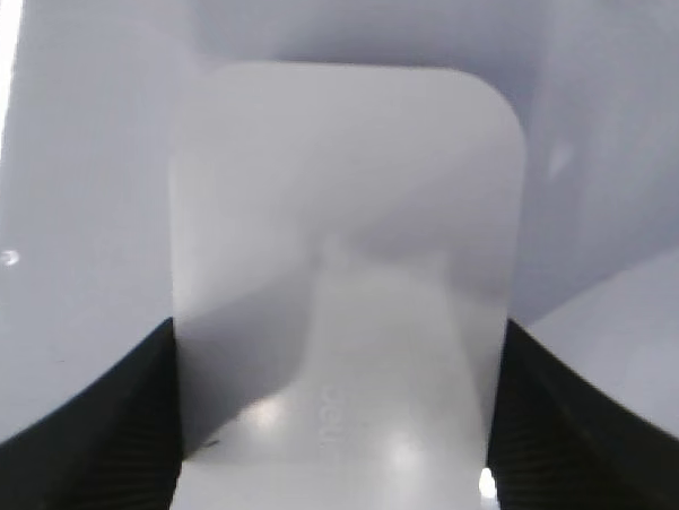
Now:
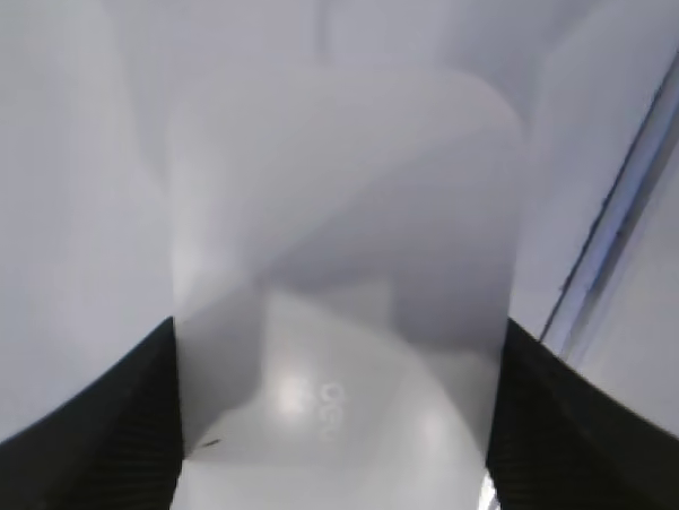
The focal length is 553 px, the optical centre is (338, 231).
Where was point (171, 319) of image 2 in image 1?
on the gripper
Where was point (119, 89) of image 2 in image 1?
hidden
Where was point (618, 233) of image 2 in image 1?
out of view
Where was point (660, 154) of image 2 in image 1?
out of view
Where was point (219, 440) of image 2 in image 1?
moved
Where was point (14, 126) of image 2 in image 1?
[34, 402]
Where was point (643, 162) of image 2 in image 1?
out of view
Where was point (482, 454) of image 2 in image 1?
moved
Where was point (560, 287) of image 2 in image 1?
out of view
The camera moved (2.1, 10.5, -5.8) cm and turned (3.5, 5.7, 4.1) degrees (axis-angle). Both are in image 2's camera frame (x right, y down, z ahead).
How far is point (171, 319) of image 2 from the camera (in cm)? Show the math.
In image 1: it moves with the camera, so can't triangulate
Estimated depth ≈ 11.4 cm
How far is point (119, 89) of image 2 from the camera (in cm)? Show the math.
In image 1: hidden, so can't triangulate
Estimated depth ≈ 20.5 cm
